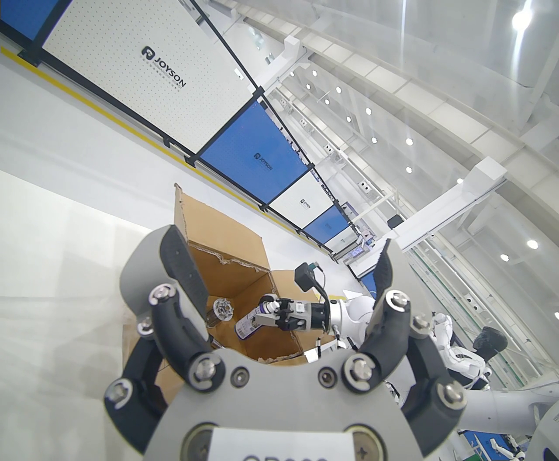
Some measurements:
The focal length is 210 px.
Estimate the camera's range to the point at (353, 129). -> 8.86 m.
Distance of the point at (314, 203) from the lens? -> 3.96 m.
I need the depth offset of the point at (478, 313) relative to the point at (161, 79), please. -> 5.22 m.
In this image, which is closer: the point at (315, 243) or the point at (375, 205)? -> The point at (315, 243).
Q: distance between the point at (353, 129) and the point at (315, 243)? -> 6.26 m.
